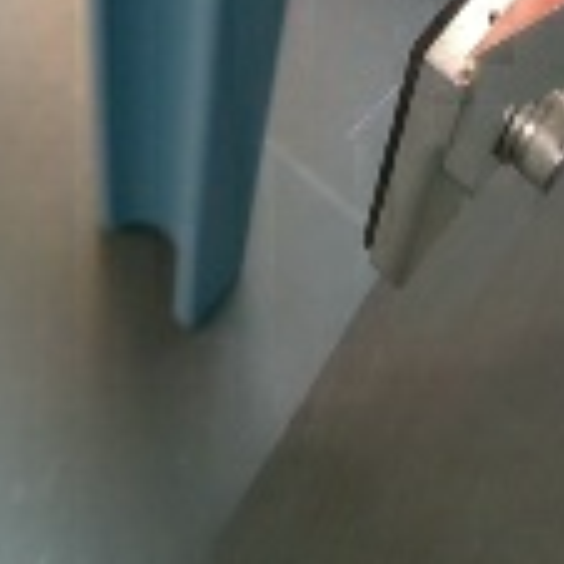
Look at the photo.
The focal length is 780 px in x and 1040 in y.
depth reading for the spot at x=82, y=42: 24.1cm
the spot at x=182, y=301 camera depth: 20.5cm
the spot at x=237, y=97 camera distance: 15.5cm
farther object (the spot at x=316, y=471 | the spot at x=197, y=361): the spot at x=197, y=361
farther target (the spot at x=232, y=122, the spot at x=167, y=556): the spot at x=167, y=556
